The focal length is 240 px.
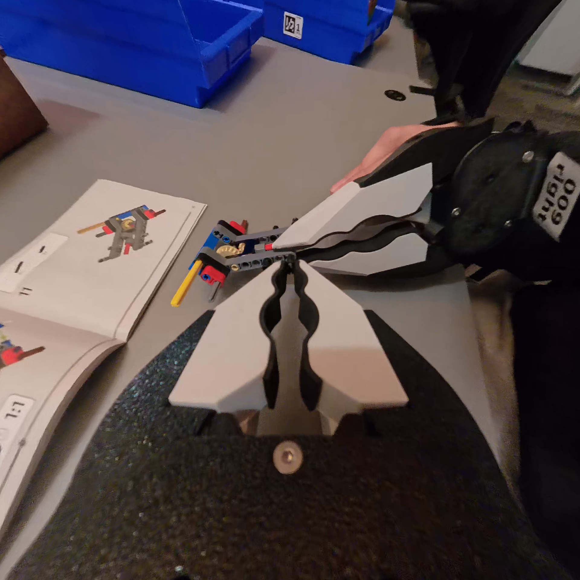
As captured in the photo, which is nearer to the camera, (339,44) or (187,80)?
(187,80)

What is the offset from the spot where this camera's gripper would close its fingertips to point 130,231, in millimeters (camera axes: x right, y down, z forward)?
(-134, -35, 52)

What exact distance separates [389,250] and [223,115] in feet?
0.925

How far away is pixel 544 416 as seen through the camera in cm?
19.6

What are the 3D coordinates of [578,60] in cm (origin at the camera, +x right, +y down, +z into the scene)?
(284.2, -225.6, 239.6)

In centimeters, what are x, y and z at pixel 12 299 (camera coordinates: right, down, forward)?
(-18.6, 0.7, 16.3)

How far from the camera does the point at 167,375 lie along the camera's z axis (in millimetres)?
71

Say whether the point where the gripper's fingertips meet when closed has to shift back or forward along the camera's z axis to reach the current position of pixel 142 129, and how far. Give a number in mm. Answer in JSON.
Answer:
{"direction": "forward", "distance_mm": 121}

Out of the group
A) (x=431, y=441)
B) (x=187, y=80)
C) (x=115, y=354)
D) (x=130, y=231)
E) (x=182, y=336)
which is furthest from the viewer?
(x=187, y=80)

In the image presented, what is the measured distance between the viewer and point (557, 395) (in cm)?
19.7

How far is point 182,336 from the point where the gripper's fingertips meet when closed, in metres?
0.084

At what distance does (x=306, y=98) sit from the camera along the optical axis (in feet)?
1.144

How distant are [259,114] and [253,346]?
34.2 centimetres

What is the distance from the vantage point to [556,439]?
0.604 feet

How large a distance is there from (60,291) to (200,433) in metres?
0.182

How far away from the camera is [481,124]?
0.416 feet

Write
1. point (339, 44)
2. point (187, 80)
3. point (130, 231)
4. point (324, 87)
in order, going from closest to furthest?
point (130, 231) < point (187, 80) < point (324, 87) < point (339, 44)

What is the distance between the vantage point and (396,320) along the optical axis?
0.631 feet

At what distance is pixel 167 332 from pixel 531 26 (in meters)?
1.171

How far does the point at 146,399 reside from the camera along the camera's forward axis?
65mm

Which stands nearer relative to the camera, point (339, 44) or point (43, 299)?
point (43, 299)

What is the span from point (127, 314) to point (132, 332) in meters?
0.014

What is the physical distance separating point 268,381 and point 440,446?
44mm

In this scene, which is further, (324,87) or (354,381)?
(324,87)

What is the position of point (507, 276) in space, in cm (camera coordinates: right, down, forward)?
(25.2, -1.5, 28.1)

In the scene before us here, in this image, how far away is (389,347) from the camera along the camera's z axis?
0.080 metres

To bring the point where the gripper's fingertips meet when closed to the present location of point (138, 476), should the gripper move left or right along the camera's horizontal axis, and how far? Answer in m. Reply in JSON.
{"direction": "left", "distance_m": 0.029}
